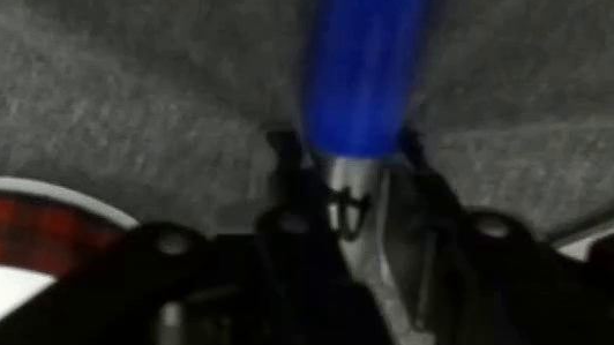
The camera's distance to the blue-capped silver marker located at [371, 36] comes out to 14.4cm.
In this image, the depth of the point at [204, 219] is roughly 18.4cm.
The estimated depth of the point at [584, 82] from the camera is 16.8cm.
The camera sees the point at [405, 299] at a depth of 15.4cm.
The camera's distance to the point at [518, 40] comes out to 16.1cm.
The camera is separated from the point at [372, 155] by 16.0cm.
